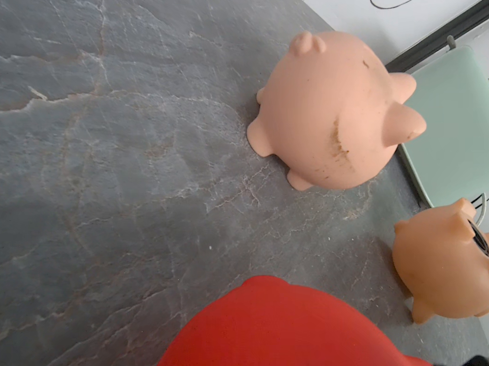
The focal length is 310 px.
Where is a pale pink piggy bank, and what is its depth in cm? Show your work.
Pixel: (334, 120)
Edge pixels: (271, 74), (390, 158)
Size in pixels = sqrt((390 - 271)^2 + (158 - 74)^2) = 146 px
Physical size ≈ 10.6 cm
Distance from the camera = focal length * physical size / size in pixels = 310 * 10.6 / 146 = 22.5 cm
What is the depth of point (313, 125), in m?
0.21
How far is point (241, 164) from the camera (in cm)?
23.0
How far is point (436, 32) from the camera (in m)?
0.70
